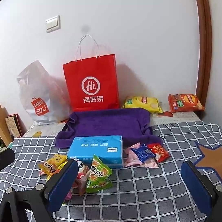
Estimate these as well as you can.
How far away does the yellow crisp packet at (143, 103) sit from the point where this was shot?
Its depth is about 22.5 inches.
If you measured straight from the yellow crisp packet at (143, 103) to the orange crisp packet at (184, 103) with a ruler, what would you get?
8.5 inches or so.
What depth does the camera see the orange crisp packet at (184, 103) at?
Approximately 21.6 inches.
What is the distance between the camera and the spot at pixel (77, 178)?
10.4 inches, roughly.
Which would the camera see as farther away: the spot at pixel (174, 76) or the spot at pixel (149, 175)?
the spot at pixel (174, 76)
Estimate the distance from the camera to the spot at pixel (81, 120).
Close to 22.8 inches.
